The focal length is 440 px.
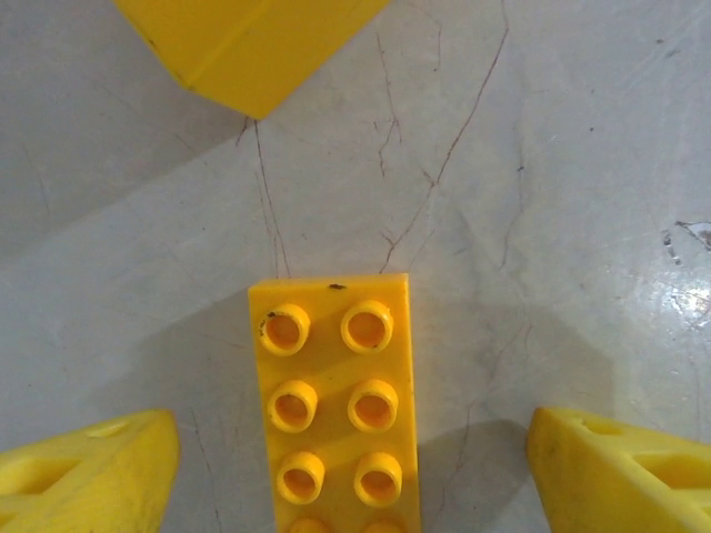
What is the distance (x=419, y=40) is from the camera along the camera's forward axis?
0.08m

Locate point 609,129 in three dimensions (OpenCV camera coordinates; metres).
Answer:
(0.048, -0.026, 0.080)

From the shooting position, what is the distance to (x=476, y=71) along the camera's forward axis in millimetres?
82

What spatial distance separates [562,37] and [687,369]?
0.225 ft

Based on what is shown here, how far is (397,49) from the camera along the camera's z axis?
83mm

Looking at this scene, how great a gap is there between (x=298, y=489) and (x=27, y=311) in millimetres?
79

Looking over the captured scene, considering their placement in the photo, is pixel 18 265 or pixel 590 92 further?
pixel 18 265

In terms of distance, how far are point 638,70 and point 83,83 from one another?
0.363ft

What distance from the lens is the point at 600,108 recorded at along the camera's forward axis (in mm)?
80

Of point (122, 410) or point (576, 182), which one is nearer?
point (576, 182)

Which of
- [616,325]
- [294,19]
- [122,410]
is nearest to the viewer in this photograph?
[294,19]

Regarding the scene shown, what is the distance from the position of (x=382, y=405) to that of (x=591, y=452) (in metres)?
0.04

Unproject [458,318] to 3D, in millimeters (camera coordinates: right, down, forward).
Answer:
(23, 10, 91)

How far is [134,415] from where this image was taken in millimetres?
85

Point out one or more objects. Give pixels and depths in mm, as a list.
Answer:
- yellow brick [334, 412]: 86 mm

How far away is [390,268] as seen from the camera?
9.1 cm

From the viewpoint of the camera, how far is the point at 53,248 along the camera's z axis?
0.334 feet

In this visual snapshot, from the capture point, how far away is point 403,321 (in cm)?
8.2
